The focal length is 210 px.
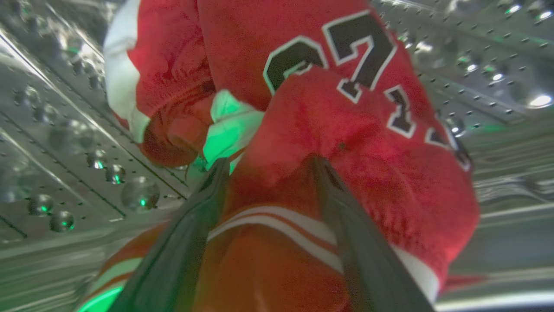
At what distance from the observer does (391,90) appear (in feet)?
0.46

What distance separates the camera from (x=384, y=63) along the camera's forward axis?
139 mm
